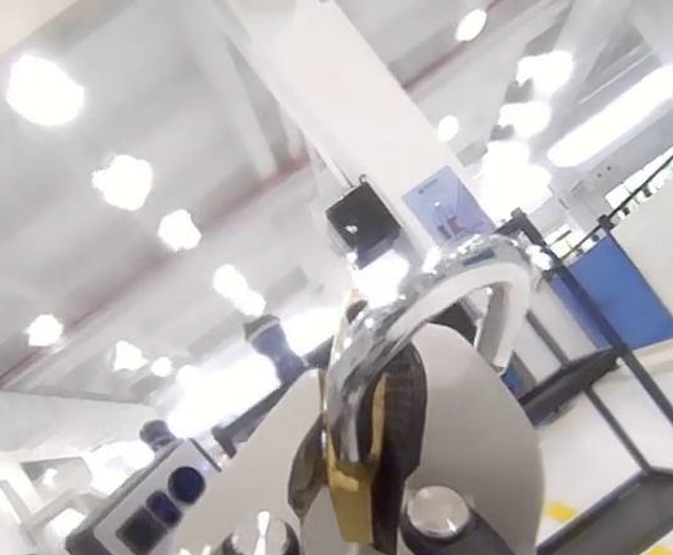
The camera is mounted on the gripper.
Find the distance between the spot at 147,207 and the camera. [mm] 4510 mm
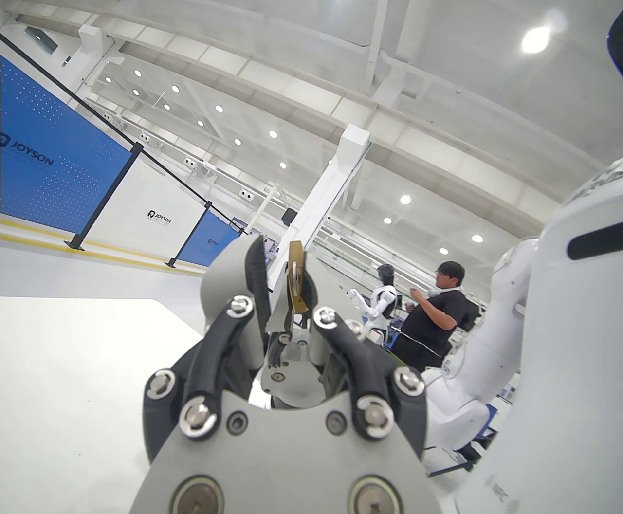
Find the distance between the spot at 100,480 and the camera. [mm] 230 mm
